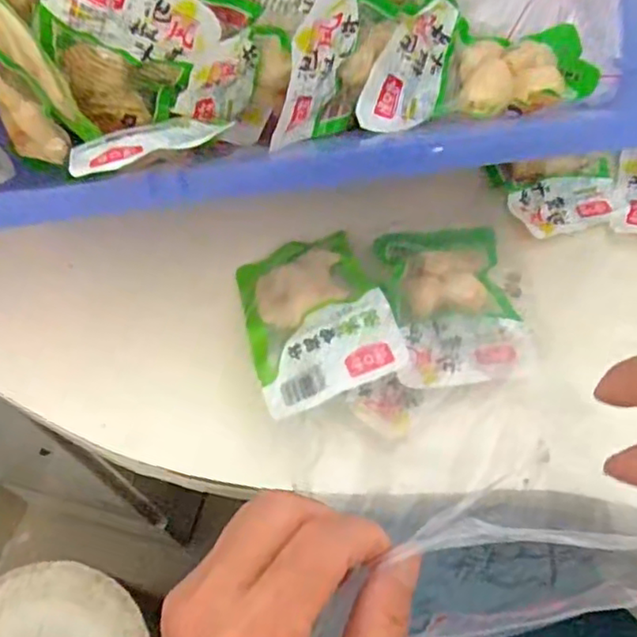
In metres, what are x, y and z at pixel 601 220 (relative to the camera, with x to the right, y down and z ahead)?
(0.188, -0.065, 0.420)

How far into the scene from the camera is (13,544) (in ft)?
3.399

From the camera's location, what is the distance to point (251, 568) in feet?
0.713

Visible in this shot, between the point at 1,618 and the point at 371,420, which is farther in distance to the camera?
the point at 1,618

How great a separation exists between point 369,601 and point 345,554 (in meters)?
0.026

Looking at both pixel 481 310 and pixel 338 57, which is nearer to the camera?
pixel 338 57

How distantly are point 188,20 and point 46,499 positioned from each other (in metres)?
0.964

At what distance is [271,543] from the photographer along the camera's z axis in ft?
0.733

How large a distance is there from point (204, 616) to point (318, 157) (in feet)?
0.775

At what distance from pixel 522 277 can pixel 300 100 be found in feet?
0.617

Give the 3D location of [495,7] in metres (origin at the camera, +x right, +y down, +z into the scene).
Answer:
(0.103, -0.181, 0.367)

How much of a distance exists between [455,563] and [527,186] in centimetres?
25.5

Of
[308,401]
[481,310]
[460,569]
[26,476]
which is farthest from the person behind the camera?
[26,476]

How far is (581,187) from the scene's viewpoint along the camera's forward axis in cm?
43.0

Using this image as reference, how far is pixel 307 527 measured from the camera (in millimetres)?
228

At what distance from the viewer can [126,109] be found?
356 mm

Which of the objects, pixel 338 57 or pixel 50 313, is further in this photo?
pixel 50 313

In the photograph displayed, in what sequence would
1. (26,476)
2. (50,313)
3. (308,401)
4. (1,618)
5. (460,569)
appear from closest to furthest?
(460,569) → (308,401) → (50,313) → (1,618) → (26,476)

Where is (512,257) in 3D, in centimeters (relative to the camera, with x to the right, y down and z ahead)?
(12.6, -4.0, 41.2)

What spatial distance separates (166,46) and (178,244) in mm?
214

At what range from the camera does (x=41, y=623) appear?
694 millimetres

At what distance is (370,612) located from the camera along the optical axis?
228 millimetres

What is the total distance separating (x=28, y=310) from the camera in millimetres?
463
